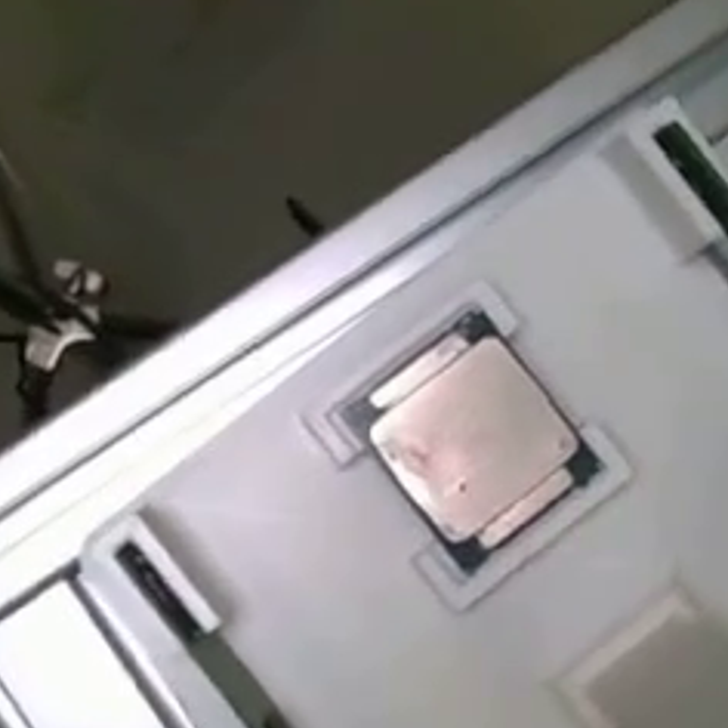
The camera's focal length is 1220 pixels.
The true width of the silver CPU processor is 0.04 m.
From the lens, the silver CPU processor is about 0.31 m away.
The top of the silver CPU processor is 0.02 m above the table.
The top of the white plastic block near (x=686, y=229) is 0.03 m above the table.
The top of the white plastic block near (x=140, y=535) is 0.03 m above the table.
